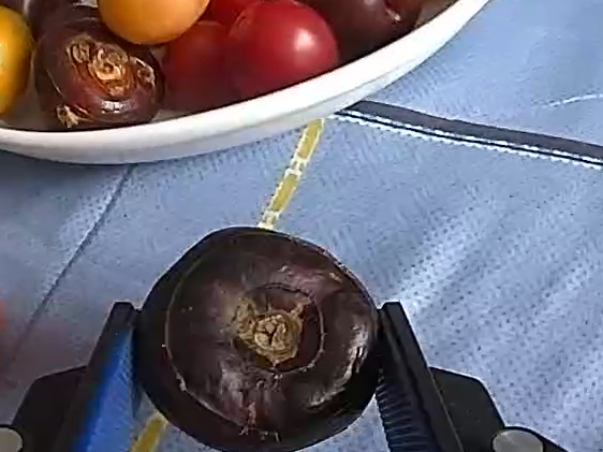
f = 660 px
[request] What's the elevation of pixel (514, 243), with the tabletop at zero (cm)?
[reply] 0.0
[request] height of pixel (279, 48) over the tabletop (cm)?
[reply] 3.8
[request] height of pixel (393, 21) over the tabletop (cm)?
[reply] 2.7
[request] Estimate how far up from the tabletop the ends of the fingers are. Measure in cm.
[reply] 3.2
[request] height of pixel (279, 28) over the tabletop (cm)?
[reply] 4.1
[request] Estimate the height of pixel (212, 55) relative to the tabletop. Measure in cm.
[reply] 2.9
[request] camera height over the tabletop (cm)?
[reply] 15.0
